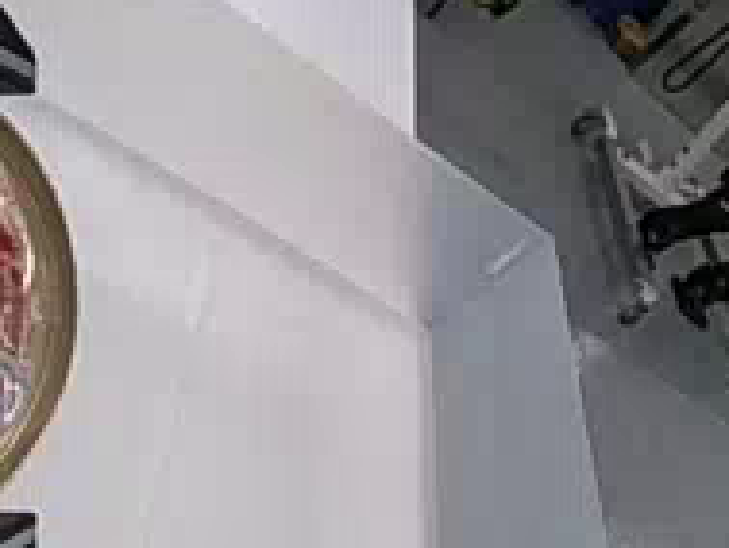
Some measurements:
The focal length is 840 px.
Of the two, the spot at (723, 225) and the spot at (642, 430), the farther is the spot at (723, 225).
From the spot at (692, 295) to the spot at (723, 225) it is 0.3 metres.
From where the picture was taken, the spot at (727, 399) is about 2.8 metres away.
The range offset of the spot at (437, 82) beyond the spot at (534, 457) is 2.6 metres.
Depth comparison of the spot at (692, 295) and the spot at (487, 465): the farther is the spot at (692, 295).
